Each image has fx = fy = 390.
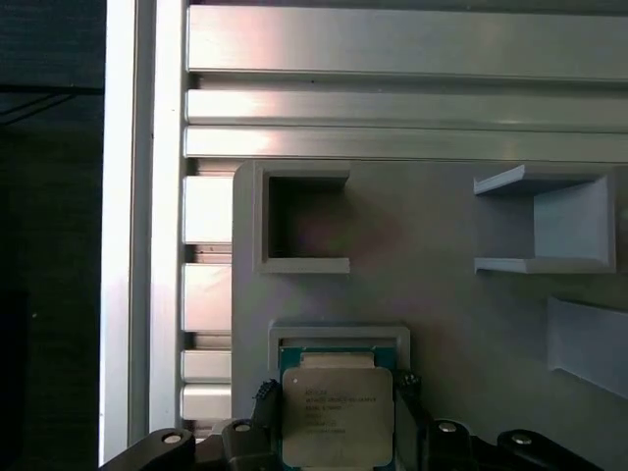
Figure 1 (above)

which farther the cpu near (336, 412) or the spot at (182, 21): The spot at (182, 21).
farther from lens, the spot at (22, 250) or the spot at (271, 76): The spot at (22, 250).
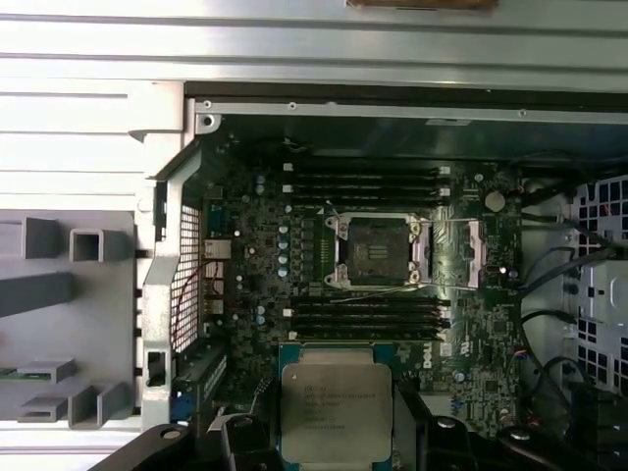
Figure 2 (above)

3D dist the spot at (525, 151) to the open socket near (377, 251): 0.16 m.
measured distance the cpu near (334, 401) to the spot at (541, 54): 0.43 m.
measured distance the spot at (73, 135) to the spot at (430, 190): 0.36 m.
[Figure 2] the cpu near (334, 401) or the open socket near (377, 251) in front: The cpu.
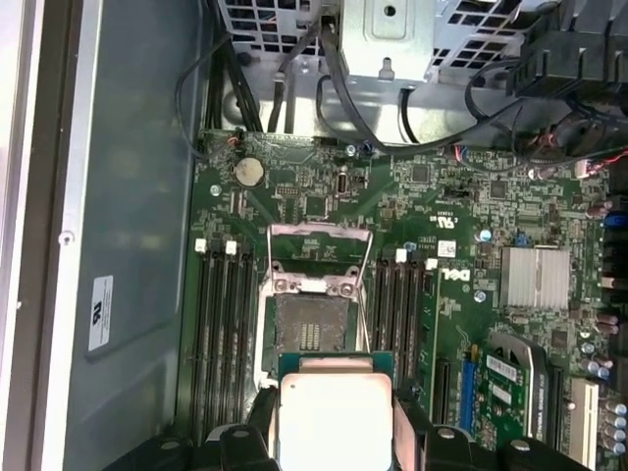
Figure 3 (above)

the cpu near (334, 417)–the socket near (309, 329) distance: 0.13 m.
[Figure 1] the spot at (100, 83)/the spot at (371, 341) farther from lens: The spot at (100, 83).
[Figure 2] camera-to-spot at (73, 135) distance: 0.39 m.
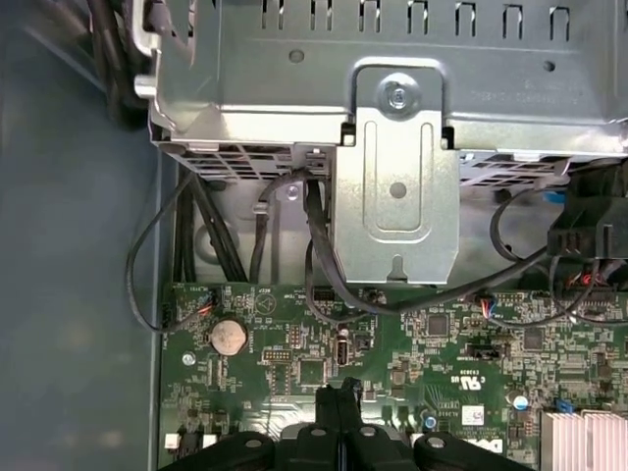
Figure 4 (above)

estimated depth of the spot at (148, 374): 0.22 m.
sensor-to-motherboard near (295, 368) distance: 0.23 m.
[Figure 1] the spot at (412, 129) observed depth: 0.18 m.
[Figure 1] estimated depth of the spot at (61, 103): 1.01 m.
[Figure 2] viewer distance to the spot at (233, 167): 0.38 m.
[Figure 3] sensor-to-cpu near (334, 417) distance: 0.15 m.
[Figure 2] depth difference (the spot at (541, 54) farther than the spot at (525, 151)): 0.06 m.
